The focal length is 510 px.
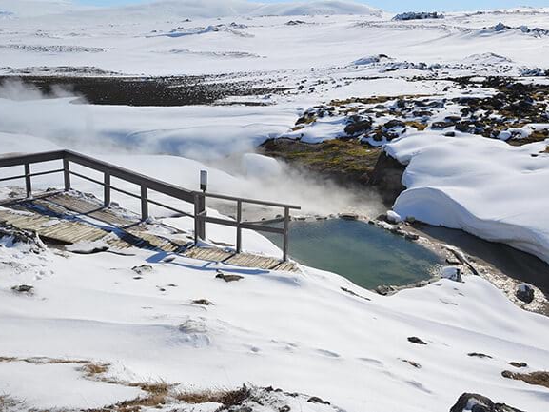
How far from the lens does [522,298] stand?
36.7 feet

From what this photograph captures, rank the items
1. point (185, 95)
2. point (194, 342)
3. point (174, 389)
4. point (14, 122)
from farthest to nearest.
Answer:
1. point (185, 95)
2. point (14, 122)
3. point (194, 342)
4. point (174, 389)

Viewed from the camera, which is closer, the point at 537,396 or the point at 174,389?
the point at 174,389

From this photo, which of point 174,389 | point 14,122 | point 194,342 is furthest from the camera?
point 14,122

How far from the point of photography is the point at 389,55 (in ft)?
230

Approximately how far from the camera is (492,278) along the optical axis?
39.8 feet

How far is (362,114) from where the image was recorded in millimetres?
27286

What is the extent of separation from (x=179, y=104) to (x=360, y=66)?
92.8 ft

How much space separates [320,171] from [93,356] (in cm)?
1646

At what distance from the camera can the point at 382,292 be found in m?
10.6

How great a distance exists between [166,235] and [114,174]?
168cm

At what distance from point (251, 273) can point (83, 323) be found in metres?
3.15

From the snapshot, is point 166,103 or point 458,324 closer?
point 458,324

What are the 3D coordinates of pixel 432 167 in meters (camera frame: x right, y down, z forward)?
(5.76, -1.39, 18.36)

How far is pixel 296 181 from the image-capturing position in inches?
788

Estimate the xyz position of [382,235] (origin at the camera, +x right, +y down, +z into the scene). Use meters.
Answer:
(3.11, 0.85, 14.47)

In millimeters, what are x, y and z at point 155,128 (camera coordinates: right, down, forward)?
(-6290, -4080, 26886)

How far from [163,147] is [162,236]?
1585 cm

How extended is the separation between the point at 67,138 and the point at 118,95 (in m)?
17.7

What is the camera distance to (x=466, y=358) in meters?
7.23

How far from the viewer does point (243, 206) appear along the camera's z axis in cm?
1668

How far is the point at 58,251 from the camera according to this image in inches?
320
